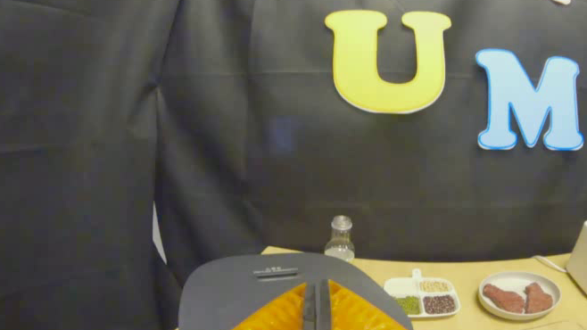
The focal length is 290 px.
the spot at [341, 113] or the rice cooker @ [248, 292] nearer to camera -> the rice cooker @ [248, 292]
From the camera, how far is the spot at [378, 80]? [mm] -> 693 millimeters
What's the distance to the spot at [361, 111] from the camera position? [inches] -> 28.7 inches
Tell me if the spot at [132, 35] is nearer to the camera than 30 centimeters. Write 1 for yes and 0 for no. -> 0
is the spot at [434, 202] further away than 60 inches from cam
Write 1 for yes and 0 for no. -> 0
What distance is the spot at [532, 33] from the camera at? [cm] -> 54.8 centimeters
